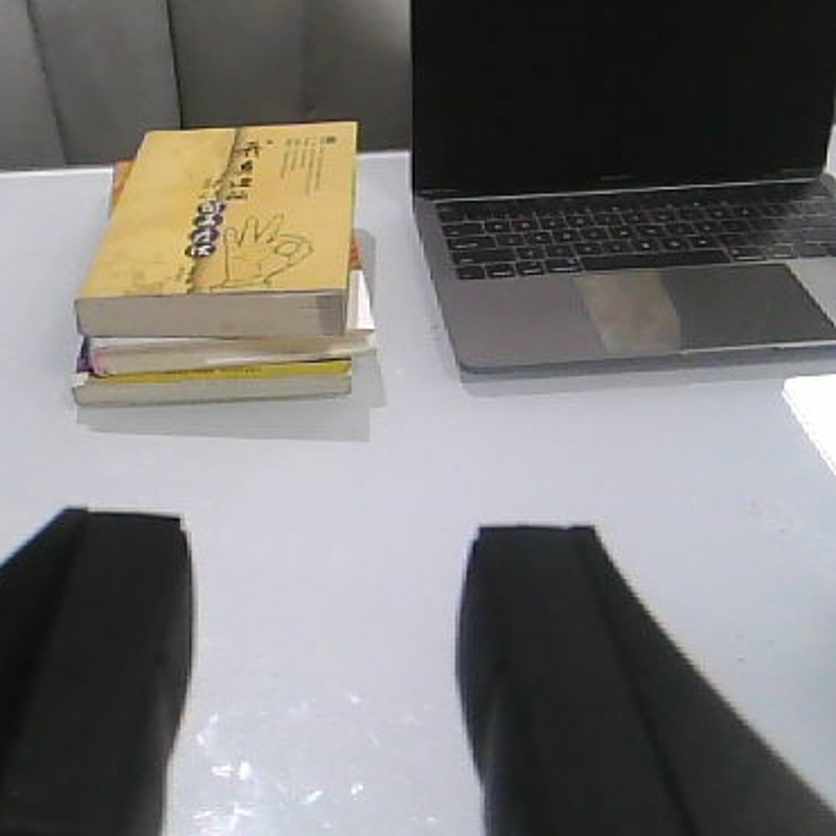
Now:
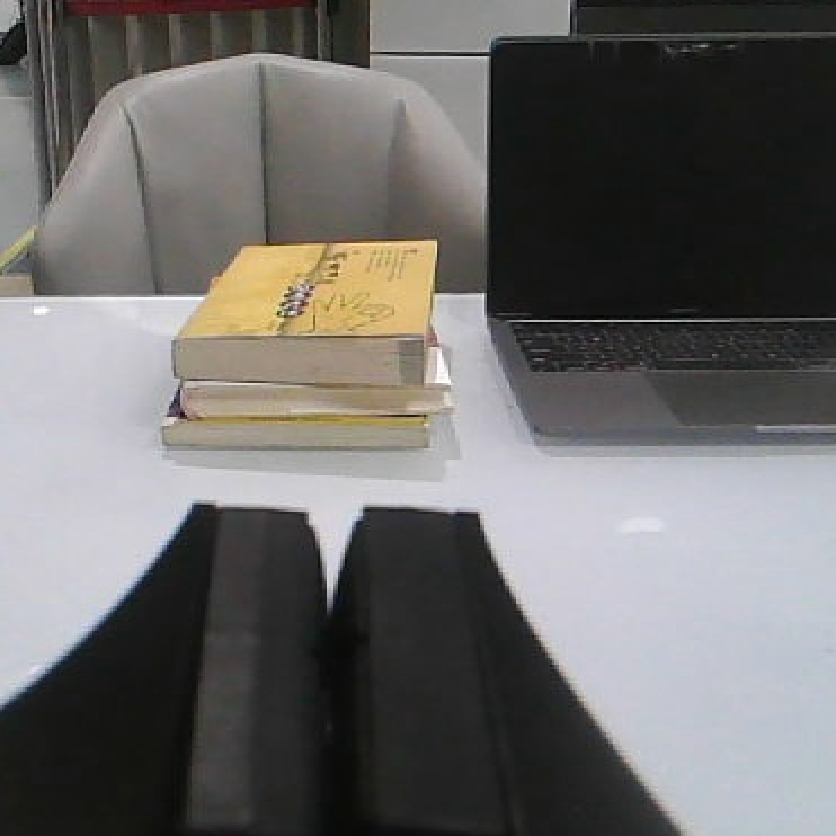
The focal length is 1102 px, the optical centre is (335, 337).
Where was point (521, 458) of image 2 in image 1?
[448, 401]
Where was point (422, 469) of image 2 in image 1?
[346, 421]
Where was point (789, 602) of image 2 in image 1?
[706, 593]
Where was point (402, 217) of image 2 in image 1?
[320, 34]
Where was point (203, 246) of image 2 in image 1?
[108, 80]
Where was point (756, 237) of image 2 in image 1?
[695, 98]
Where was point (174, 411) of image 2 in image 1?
[83, 366]
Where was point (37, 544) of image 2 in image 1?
out of view
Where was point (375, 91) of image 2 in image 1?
out of view
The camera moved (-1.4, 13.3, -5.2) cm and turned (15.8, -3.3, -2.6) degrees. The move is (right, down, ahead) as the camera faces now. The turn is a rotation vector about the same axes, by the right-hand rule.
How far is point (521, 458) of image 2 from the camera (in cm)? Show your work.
In image 1: (448, 401)
Lens distortion: small
Corrected for the turn = (448, 401) rotated by (-15.8, 3.3, 2.6) degrees = (511, 728)
Shift in y = 728 - 458 = 270 px
Pixels from centre = 728 - 337 = 391 px
Depth = (focal length × move down - pixels from centre × move ahead) / shift = (1102 × 13.3 - 391 × (-5.2)) / 270 = (14656.6 - (-2033.2)) / 270 = 16689.8 / 270 = 61.8 cm
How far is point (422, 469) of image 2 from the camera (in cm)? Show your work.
In image 1: (346, 421)
Lens distortion: small
Corrected for the turn = (346, 421) rotated by (-15.8, 3.3, 2.6) degrees = (401, 744)
Shift in y = 744 - 469 = 275 px
Pixels from centre = 744 - 337 = 407 px
Depth = (focal length × move down - pixels from centre × move ahead) / shift = (1102 × 13.3 - 407 × (-5.2)) / 275 = (14656.6 - (-2116.4)) / 275 = 16773 / 275 = 61.0 cm
